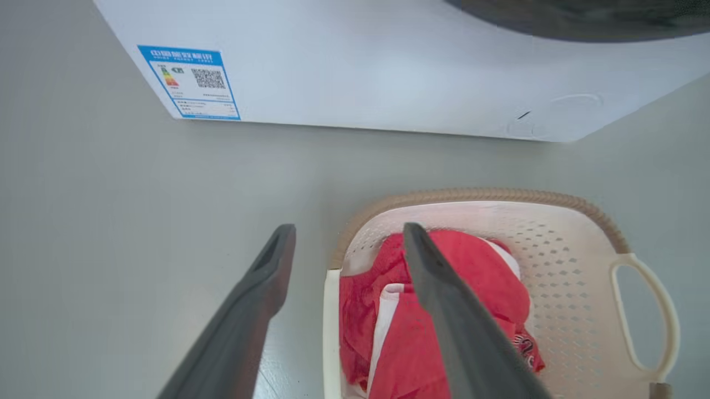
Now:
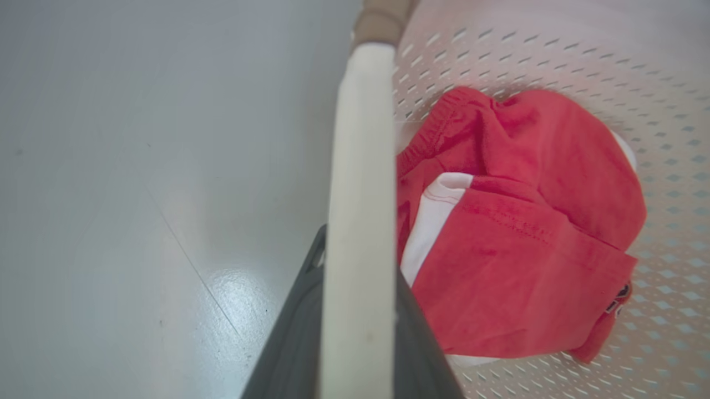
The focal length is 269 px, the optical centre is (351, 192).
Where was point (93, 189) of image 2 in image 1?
[177, 308]
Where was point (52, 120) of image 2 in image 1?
[152, 264]
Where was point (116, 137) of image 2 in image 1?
[193, 272]
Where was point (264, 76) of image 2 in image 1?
[284, 223]
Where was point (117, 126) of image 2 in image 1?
[194, 264]
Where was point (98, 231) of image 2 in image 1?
[179, 336]
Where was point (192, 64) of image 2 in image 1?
[241, 220]
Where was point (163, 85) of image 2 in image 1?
[223, 235]
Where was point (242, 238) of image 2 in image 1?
[273, 333]
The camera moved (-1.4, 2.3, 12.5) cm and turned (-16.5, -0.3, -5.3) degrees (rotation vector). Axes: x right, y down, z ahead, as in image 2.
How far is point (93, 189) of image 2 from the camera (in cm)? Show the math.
In image 1: (177, 308)
Lens distortion: too large to triangulate
Depth: about 17.8 cm
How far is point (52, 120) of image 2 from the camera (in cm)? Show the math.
In image 1: (152, 264)
Lens distortion: too large to triangulate
Depth: about 17.5 cm
